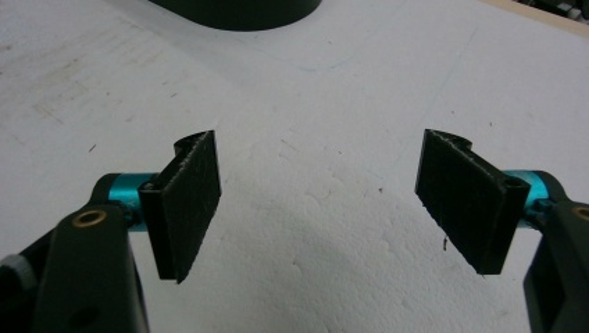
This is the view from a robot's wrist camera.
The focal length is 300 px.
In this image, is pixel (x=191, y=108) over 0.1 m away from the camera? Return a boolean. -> True
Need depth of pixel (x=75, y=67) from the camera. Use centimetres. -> 21.7 cm
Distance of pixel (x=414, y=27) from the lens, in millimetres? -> 266 mm
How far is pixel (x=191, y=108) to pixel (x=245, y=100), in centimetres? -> 3.6 cm
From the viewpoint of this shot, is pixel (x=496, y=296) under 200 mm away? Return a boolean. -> True
